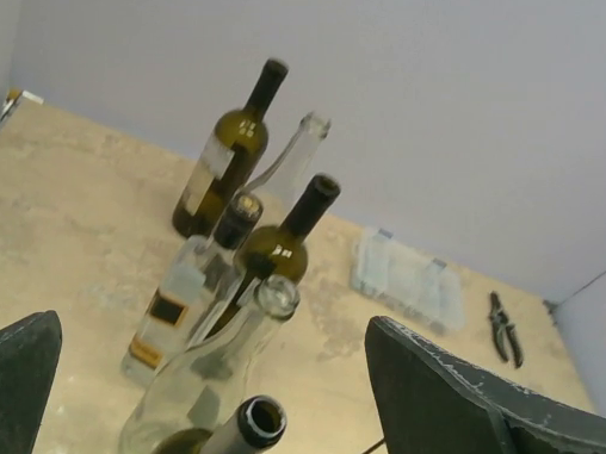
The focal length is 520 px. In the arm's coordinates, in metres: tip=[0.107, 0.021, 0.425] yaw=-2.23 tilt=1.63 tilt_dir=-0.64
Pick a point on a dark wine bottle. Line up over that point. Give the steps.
Dark wine bottle: at (271, 253)
Spot straight below the gripper: below the image
Error right in the image: about 0.140 m
Error up in the image: about 0.274 m
Image right, in the arm's axes = (cos(yaw), sin(yaw)) = (cos(-2.23), sin(-2.23)) = (-0.612, -0.790)
Image up, in the arm's axes = (-sin(yaw), cos(yaw)) = (0.790, -0.612)
Move = error right * image right + error up * image up = 0.140 * (-0.612, -0.790) + 0.274 * (0.790, -0.612) = (0.131, -0.278) m
Goal = tip + move = (0.107, 0.021) + (0.131, -0.278) = (0.238, -0.257) m
Distance to move = sqrt(0.131^2 + (-0.278)^2) = 0.307 m
Lined up before moving (within 0.02 m)? 0.307 >= 0.02, so no
